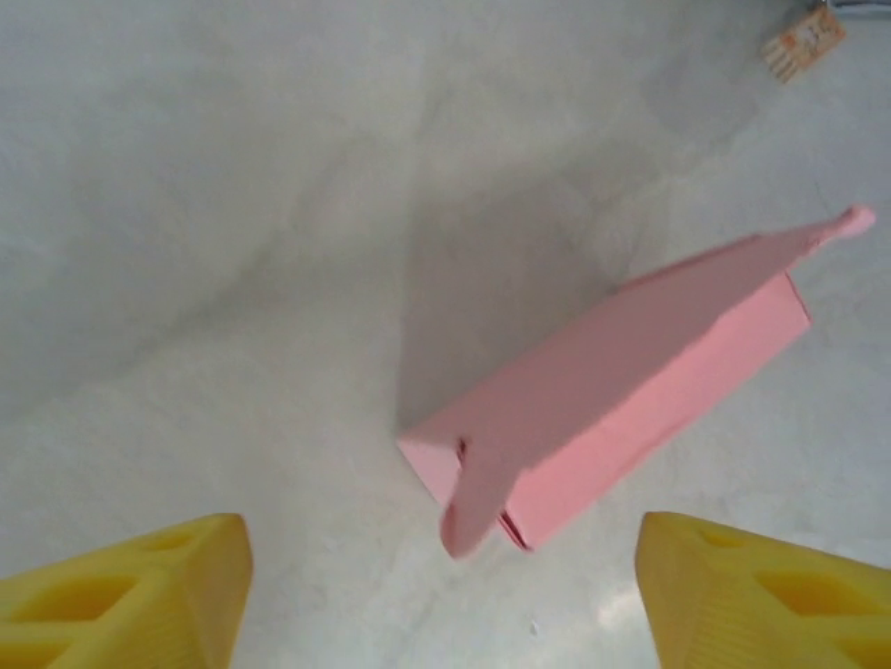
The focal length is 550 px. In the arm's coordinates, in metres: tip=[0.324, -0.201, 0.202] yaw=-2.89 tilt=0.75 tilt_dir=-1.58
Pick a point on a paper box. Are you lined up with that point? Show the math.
Paper box: pixel (539, 439)
Spot straight below the gripper: (352, 505)
Offset right in the picture ≈ 0.044 m
Offset up in the picture ≈ 0.023 m
Picture right, in the arm's axes = (cos(yaw), sin(yaw)) = (cos(-2.89), sin(-2.89)) = (-0.969, -0.249)
Picture up, in the arm's axes = (-sin(yaw), cos(yaw)) = (0.249, -0.969)
Move = offset right * picture right + offset up * picture up = 0.044 * (-0.969, -0.249) + 0.023 * (0.249, -0.969) = (-0.037, -0.033) m
Goal = tip + move = (0.324, -0.201) + (-0.037, -0.033) = (0.287, -0.234) m
Length of the move = sqrt((-0.037)^2 + (-0.033)^2) = 0.050 m
Lined up (within 0.02 m)? 0.050 >= 0.02, so no
